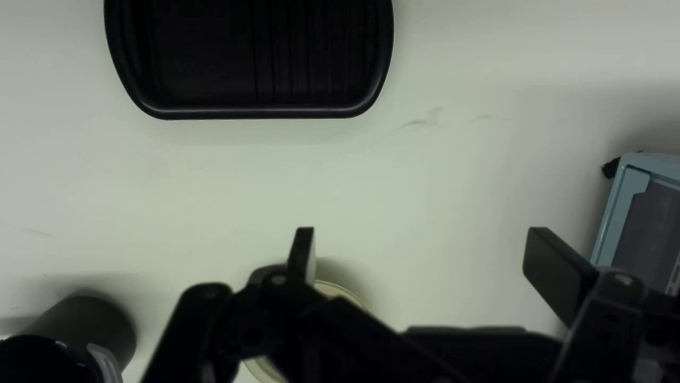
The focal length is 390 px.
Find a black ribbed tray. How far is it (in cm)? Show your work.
Position in the image: (220, 59)
Opposite edges: (113, 59), (389, 59)
Apparent size = 389 − 113 = 276 px
True size ≈ 25.5 cm
Depth = focal length × true size / apparent size = 390 × 25.5 / 276 = 36.0 cm
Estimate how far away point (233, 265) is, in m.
0.452
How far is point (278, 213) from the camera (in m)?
0.434
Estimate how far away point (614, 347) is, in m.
0.082
